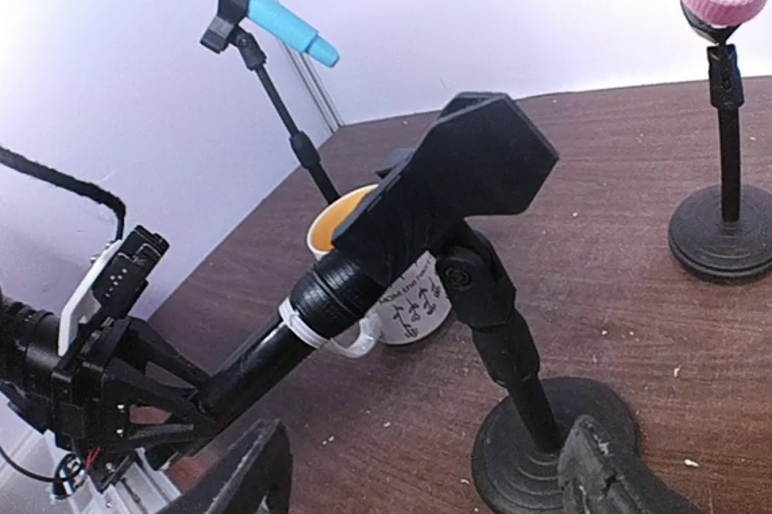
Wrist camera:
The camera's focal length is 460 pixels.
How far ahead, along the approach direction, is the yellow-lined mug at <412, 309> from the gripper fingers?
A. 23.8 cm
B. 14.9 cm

A

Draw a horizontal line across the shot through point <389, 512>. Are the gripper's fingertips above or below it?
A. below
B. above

B

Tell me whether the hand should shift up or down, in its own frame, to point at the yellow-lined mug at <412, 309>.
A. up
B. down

B

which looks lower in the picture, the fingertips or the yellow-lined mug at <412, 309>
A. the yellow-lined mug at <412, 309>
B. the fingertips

B

